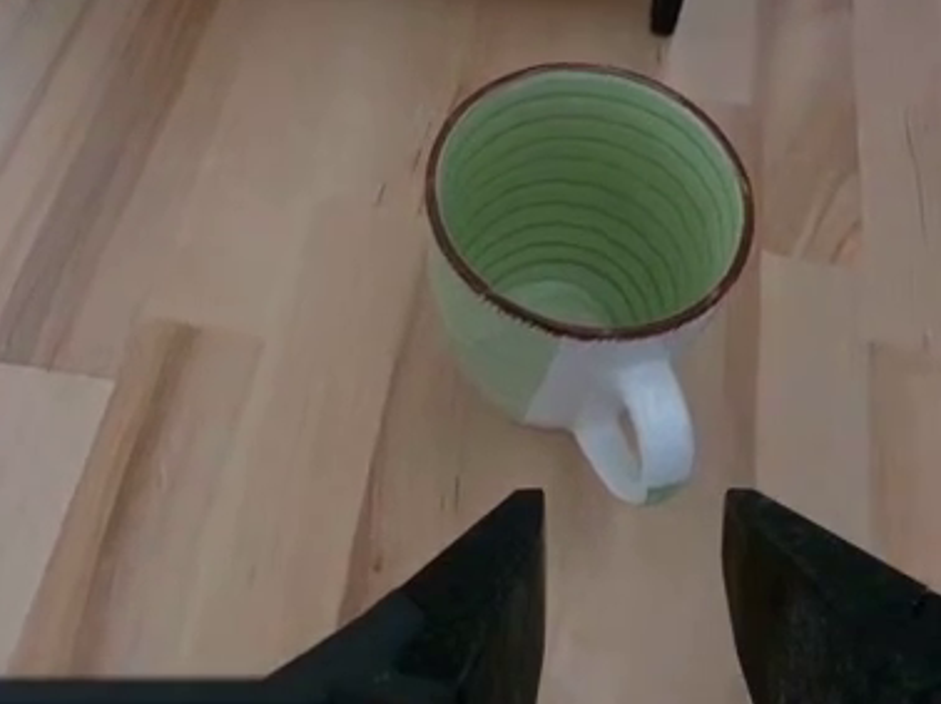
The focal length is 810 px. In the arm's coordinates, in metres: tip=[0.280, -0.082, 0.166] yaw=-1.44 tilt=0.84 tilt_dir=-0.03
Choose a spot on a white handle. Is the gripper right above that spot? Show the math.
White handle: pixel (643, 471)
Where the gripper would land: (516, 698)
Gap right in the image ≈ 0.023 m
Gap up in the image ≈ 0.047 m
Image right, in the arm's axes = (cos(yaw), sin(yaw)) = (cos(-1.44), sin(-1.44)) = (0.130, -0.991)
Image up, in the arm's axes = (-sin(yaw), cos(yaw)) = (0.991, 0.130)
Move = gap right × image right + gap up × image up = 0.023 × (0.130, -0.991) + 0.047 × (0.991, 0.130) = (0.050, -0.017) m
Goal = tip + move = (0.280, -0.082) + (0.050, -0.017) = (0.330, -0.099) m
Distance to move = √(0.050² + (-0.017)²) = 0.053 m
Lined up (within 0.02 m)? 0.053 ≥ 0.02, so no
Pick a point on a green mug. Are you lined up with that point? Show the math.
Green mug: pixel (586, 200)
Where the gripper would land: (516, 698)
Gap right in the image ≈ 0.010 m
Gap up in the image ≈ 0.142 m
Image right, in the arm's axes = (cos(yaw), sin(yaw)) = (cos(-1.44), sin(-1.44)) = (0.130, -0.991)
Image up, in the arm's axes = (-sin(yaw), cos(yaw)) = (0.991, 0.130)
Move = gap right × image right + gap up × image up = 0.010 × (0.130, -0.991) + 0.142 × (0.991, 0.130) = (0.142, 0.009) m
Goal = tip + move = (0.280, -0.082) + (0.142, 0.009) = (0.422, -0.073) m
Distance to move = √(0.142² + 0.009²) = 0.142 m
Lined up (within 0.02 m)? 0.142 ≥ 0.02, so no
